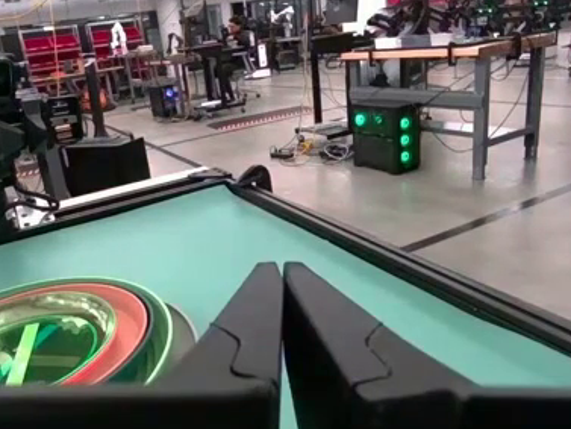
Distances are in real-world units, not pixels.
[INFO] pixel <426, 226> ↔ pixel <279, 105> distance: 9.7 ft
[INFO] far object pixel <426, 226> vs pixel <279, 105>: pixel <279, 105>
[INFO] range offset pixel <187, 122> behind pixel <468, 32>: 5.4 ft
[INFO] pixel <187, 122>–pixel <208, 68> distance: 2.0 ft
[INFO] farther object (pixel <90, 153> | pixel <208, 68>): pixel <208, 68>
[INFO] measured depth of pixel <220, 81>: 17.3 ft
